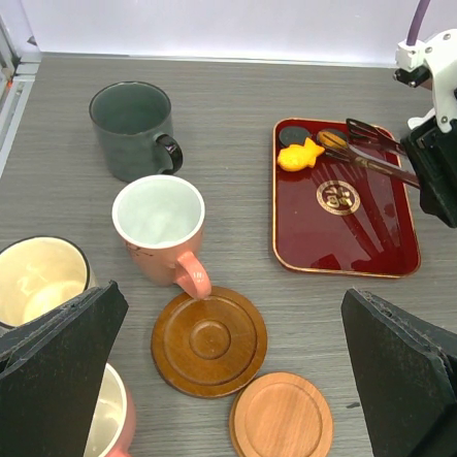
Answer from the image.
Which direction, right or left, in the camera's frame, would you tell someone to slide the pink mug at [158, 214] so it sits level with the gripper side to side? Answer: right
Moving sideways, through which edge could the dark mug at [130, 112] leave the frame only after the longer trip: right or left? Answer: right
